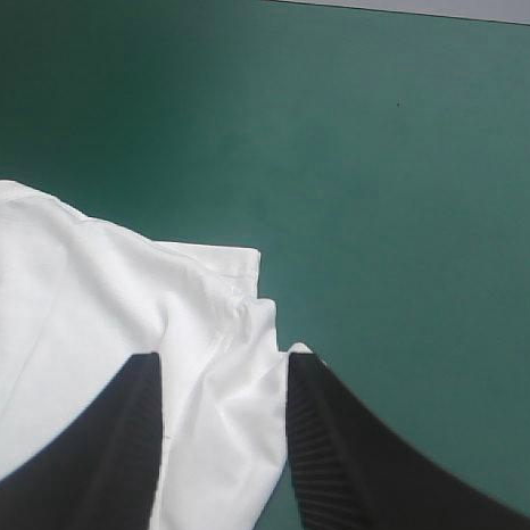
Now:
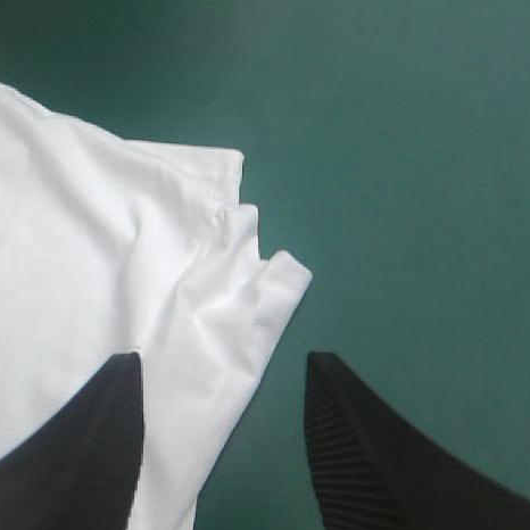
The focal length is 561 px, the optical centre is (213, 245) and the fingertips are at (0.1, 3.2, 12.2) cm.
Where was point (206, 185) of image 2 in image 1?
[227, 281]
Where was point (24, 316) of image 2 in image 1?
[61, 407]
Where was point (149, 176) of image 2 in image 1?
[175, 274]
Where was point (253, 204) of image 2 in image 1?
[270, 298]
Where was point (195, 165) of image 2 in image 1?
[216, 263]
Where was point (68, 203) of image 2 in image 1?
[103, 300]
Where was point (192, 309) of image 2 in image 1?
[217, 400]
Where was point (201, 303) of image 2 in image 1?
[225, 393]
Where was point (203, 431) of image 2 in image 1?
[229, 521]
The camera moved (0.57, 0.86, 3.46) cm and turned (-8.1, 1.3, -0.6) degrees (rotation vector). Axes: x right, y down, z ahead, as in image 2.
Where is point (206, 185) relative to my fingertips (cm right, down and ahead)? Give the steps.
In image 1: (227, 281)
Lens distortion: small
Without the rotation = (227, 281) rotated by (8.1, -1.3, 0.6) degrees = (214, 202)
Shift in y = 202 - 185 = 17 px
Pixels from centre = 202 - 245 = -43 px
Depth = (focal length * move down - pixels from centre * move ahead) / shift = (561 * 0.86 - (-43) * 3.46) / 17 = (482.46 - (-148.78)) / 17 = 631.24 / 17 = 37.1 cm
Right of the camera = (x - centre x) * depth / focal length = (206 - 213) * 37.1 / 561 = -0.5 cm
Down from the camera = (y - centre y) * depth / focal length = (185 - 245) * 37.1 / 561 = -4.0 cm
Offset = (right, down, depth) - fingertips = (-0.5, -4.0, 37.1) - (0.1, 3.2, 12.2) = (-0.6, -7.2, 24.9) cm
Would the fingertips close on that exact spot? no
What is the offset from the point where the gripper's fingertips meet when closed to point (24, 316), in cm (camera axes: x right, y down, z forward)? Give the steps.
In image 1: (61, 407)
Lens distortion: small
Without the rotation = (61, 407) rotated by (8.1, -1.3, 0.6) degrees = (51, 323)
Shift in x = 51 - 24 = 27 px
Pixels from centre = 51 - 213 = -162 px
Depth = (focal length * move right - pixels from centre * move ahead) / shift = (561 * 0.57 - (-162) * 3.46) / 27 = (319.77 - (-560.52)) / 27 = 880.29 / 27 = 32.6 cm
Right of the camera = (x - centre x) * depth / focal length = (24 - 213) * 32.6 / 561 = -11.0 cm
Down from the camera = (y - centre y) * depth / focal length = (316 - 245) * 32.6 / 561 = 4.1 cm
Offset = (right, down, depth) - fingertips = (-11.0, 4.1, 32.6) - (0.1, 3.2, 12.2) = (-11.1, 0.9, 20.4) cm
Would the fingertips close on that exact spot? no
